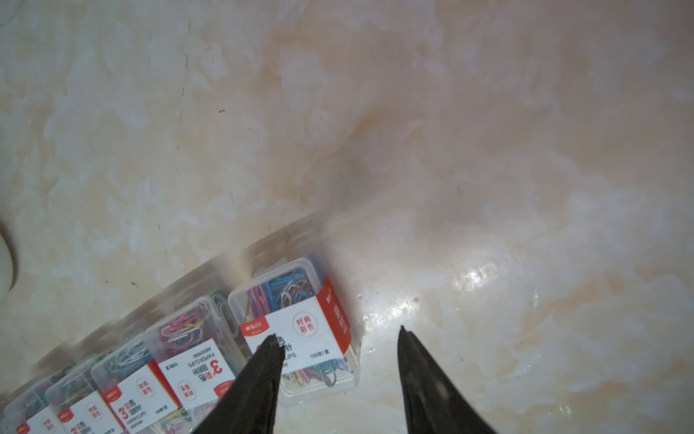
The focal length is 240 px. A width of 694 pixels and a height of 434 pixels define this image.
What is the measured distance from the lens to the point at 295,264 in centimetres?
13.1

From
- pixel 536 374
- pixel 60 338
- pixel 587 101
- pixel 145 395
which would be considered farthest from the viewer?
pixel 60 338

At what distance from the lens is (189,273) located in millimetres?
166

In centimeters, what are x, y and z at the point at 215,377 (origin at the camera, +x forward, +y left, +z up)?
(14.1, 7.3, -9.0)

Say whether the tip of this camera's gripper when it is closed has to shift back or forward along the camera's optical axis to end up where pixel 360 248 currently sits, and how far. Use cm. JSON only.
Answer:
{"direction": "forward", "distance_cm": 4.5}

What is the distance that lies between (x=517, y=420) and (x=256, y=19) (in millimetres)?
255

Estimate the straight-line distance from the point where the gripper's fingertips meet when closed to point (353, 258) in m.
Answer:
0.05

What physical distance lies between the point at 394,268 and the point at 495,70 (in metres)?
0.10

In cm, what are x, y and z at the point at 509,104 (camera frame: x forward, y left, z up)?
(11.5, -8.1, 4.7)

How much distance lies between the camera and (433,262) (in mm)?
134

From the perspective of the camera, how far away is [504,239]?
12.5cm

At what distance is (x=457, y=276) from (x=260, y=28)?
164 mm

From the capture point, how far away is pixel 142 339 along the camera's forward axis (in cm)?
15.6

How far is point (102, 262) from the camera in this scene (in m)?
0.18

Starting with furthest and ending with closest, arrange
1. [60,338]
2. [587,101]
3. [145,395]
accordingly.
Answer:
[60,338]
[145,395]
[587,101]

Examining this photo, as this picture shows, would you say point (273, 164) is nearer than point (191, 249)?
Yes

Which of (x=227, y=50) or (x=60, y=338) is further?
(x=60, y=338)

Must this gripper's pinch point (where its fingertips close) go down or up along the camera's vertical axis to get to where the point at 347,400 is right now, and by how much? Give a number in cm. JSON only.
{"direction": "down", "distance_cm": 6.5}

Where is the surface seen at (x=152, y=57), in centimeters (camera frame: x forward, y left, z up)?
(14.4, 11.2, 8.5)

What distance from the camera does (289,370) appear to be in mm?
132

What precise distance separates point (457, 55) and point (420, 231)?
82 millimetres

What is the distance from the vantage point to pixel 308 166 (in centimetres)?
13.8

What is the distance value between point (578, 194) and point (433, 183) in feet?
0.22

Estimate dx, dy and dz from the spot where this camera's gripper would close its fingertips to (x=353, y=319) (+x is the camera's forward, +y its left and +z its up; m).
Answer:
(0.053, -0.007, -0.011)

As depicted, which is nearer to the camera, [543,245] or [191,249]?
[543,245]

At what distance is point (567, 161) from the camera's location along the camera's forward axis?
4.51 inches

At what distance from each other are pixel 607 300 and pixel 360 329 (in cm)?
12.7
